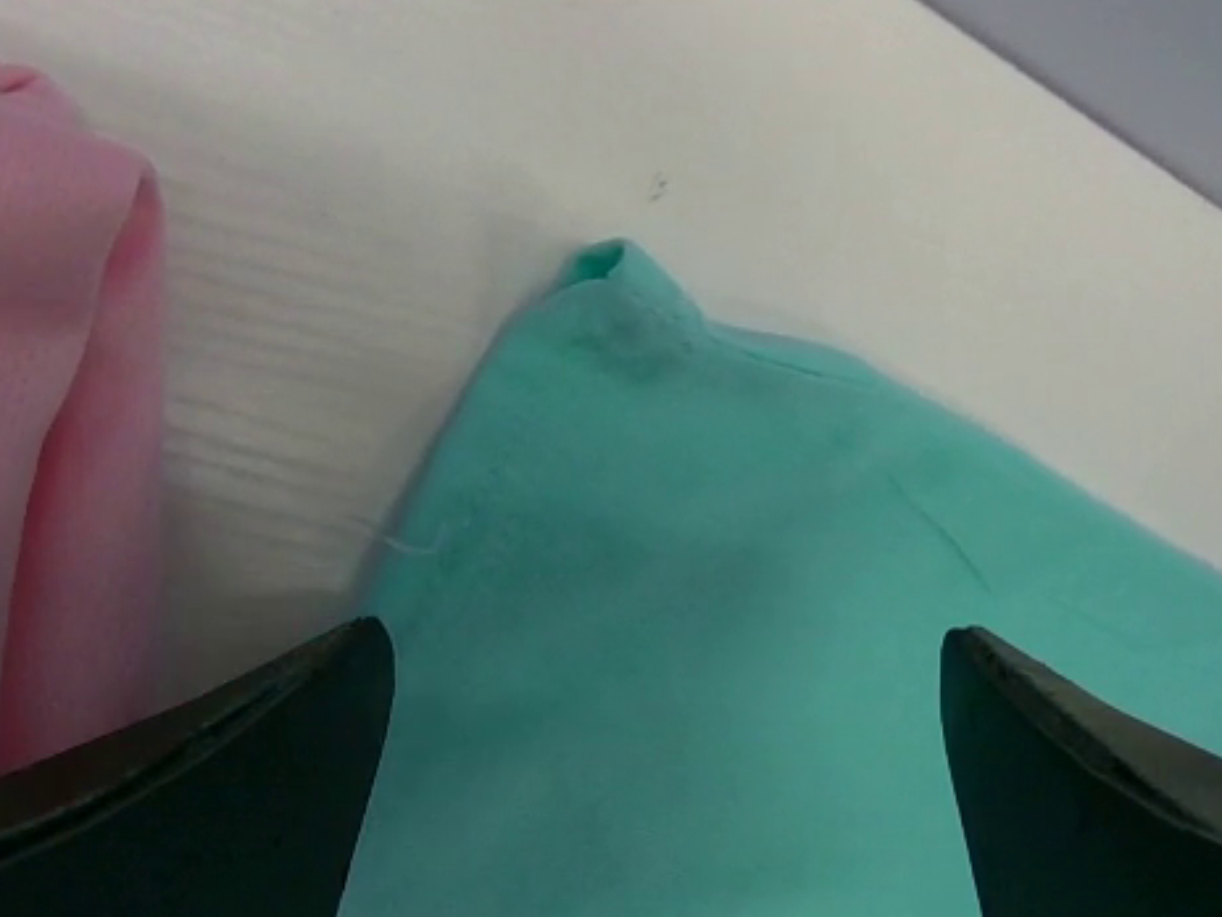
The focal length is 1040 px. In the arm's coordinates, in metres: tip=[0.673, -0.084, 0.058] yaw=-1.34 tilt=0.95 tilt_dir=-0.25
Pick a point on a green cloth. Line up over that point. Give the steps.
Green cloth: at (664, 907)
Going straight down, the gripper lands at: (575, 611)
Error right in the picture: about 0.018 m
Error up in the picture: about -0.057 m
Picture right, in the arm's axes = (cos(yaw), sin(yaw)) = (cos(-1.34), sin(-1.34)) = (0.229, -0.973)
Picture up, in the arm's axes = (-sin(yaw), cos(yaw)) = (0.973, 0.229)
Move = error right * picture right + error up * picture up = 0.018 * (0.229, -0.973) + (-0.057) * (0.973, 0.229) = (-0.051, -0.031) m
Target = tip + move = (0.673, -0.084) + (-0.051, -0.031) = (0.622, -0.115) m
Distance to move = sqrt((-0.051)^2 + (-0.031)^2) = 0.060 m
Lined up before moving (within 0.02 m)? 0.060 >= 0.02, so no
